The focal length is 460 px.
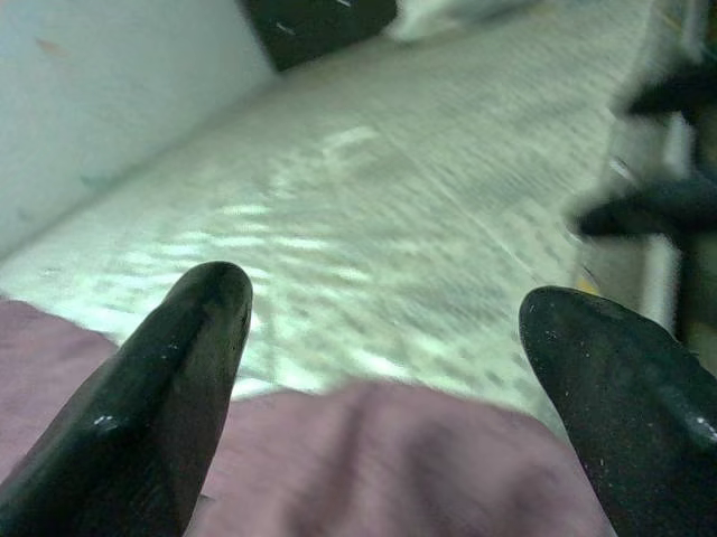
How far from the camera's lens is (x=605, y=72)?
1.631ft

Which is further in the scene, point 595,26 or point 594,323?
point 595,26

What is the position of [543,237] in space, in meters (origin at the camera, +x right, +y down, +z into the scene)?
(0.124, -0.019, 0.311)

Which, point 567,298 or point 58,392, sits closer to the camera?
point 567,298

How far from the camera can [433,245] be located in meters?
0.362

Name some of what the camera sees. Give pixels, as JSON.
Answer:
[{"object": "purple cloth", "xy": [370, 471]}]

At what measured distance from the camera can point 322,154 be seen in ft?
2.229

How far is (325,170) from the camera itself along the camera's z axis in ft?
2.029

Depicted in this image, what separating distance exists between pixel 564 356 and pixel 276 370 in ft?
0.861

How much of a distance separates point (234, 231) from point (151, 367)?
0.545 meters

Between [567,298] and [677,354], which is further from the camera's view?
[567,298]

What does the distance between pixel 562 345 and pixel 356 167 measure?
0.514 m

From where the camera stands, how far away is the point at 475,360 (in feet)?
0.823

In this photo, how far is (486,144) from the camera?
0.469 metres

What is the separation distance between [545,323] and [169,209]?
818 millimetres

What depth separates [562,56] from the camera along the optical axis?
0.590m

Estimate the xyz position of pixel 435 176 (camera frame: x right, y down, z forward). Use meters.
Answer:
(0.075, -0.091, 0.463)

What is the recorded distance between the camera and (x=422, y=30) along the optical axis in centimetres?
108.1
